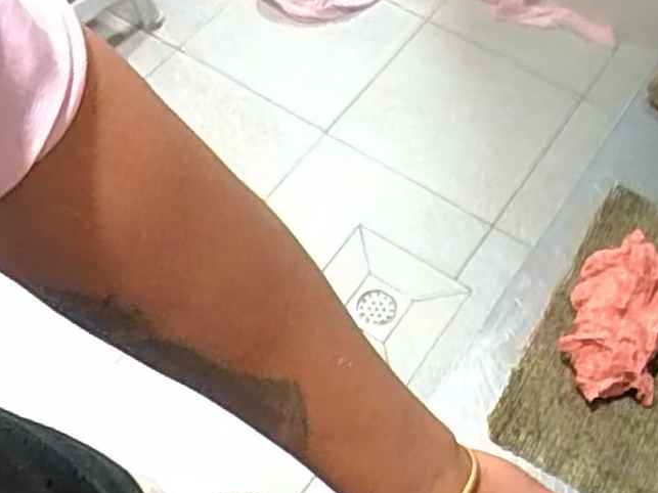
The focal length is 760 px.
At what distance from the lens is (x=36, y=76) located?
0.766 ft

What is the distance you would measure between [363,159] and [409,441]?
4.081ft

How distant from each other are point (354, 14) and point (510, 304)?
141.7 cm

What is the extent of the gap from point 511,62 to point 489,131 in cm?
25.7

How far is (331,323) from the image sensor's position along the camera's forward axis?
1.084 ft

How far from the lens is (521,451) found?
0.416 m

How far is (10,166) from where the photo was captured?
231 mm

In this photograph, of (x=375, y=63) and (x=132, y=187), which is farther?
(x=375, y=63)

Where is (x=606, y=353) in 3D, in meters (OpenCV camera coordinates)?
(0.157, 0.060, 0.420)

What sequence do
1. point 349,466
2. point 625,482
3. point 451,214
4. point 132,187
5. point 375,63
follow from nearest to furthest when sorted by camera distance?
point 132,187
point 349,466
point 625,482
point 451,214
point 375,63

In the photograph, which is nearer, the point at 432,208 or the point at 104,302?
the point at 104,302

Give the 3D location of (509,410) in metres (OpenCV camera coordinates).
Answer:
(0.102, 0.093, 0.425)

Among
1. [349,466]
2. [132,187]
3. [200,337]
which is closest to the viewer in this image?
[132,187]

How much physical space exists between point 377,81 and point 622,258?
1246 mm

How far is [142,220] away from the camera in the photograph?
0.869 feet

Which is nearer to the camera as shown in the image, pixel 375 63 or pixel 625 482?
pixel 625 482

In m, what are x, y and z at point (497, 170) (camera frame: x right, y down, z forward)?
(0.331, -0.149, 1.483)

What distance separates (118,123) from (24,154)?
1.28 inches

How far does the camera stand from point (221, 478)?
3.946 ft

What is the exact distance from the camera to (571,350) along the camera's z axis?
1.414ft

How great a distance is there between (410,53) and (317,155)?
0.318m

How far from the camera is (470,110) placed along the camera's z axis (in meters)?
1.525

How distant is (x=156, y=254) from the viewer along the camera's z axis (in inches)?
10.64
